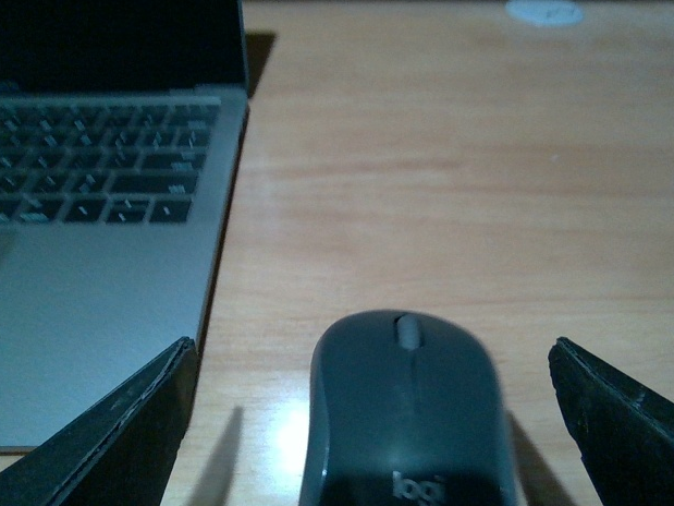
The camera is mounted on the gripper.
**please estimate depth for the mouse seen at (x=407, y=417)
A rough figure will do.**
104mm

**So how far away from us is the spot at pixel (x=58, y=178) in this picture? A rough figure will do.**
210mm

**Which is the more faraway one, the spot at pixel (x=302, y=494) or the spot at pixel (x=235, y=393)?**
The spot at pixel (x=235, y=393)

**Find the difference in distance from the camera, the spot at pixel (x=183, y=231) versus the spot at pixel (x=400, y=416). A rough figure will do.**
83mm

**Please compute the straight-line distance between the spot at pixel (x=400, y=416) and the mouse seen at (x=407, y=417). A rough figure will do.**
2mm

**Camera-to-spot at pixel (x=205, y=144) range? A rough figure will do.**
230mm

